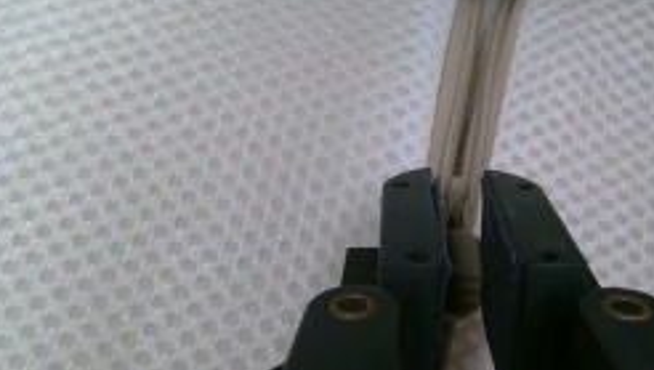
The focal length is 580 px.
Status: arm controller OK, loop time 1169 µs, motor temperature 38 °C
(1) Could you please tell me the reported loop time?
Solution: 1169 µs
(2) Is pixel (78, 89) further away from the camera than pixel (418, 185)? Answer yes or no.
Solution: yes
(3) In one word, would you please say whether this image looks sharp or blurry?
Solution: Blurry
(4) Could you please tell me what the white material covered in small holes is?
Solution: It is a white mesh fabric.
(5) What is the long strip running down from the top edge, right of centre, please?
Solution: A beige zipper
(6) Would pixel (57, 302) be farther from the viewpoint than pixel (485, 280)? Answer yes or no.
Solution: yes
